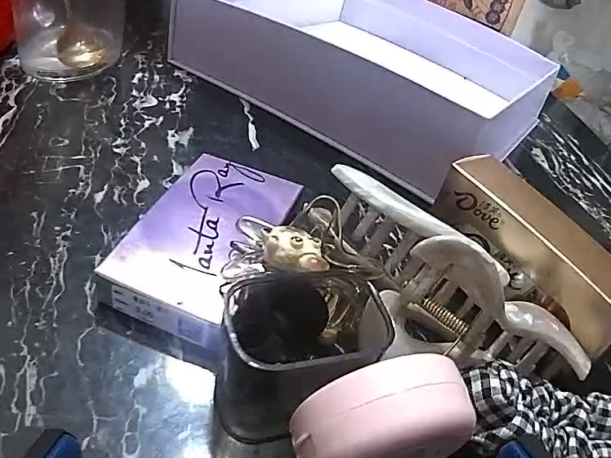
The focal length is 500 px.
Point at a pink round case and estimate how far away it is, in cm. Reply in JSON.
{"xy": [382, 422], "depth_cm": 11.1}
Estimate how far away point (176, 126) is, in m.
0.266
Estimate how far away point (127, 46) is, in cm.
33.7
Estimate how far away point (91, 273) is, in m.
0.184
